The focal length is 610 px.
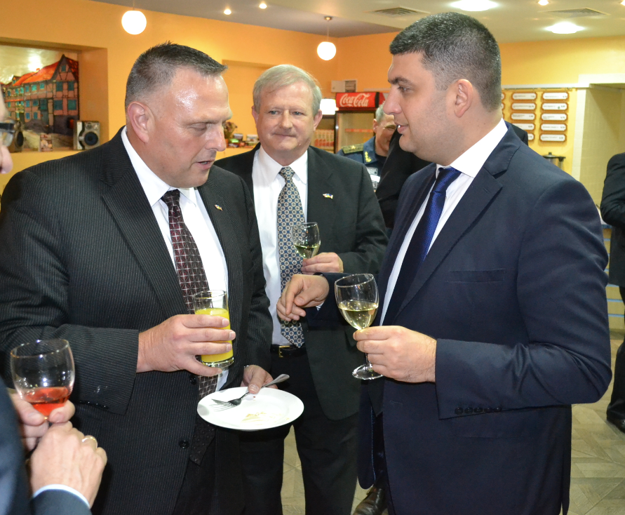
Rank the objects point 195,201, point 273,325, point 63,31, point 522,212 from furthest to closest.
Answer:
point 63,31, point 273,325, point 195,201, point 522,212

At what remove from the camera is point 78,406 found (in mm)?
1784

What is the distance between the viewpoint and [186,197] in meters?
2.08

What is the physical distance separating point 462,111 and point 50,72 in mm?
10190

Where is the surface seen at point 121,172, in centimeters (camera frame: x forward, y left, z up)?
(189, 59, 26)

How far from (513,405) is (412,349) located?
30 centimetres

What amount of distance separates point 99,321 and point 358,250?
4.70 ft

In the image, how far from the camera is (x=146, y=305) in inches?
70.7

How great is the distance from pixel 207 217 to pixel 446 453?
3.61 ft

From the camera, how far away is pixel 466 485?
5.51ft

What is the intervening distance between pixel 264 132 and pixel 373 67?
11234 mm

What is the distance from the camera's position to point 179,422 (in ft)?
6.07

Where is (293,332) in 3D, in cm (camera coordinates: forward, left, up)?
(269, 8, -33)

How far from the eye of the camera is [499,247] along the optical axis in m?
1.59

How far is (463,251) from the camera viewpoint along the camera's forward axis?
5.38 ft

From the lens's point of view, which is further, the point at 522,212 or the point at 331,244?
the point at 331,244

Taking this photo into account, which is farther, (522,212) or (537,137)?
(537,137)

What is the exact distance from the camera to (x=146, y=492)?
70.9 inches

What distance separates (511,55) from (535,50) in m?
0.42

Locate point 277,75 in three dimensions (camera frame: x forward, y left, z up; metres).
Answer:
(2.81, 0.16, 0.84)

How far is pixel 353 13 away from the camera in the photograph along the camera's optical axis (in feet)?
30.2

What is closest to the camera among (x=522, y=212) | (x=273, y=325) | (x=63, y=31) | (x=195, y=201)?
(x=522, y=212)

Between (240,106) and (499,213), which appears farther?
(240,106)
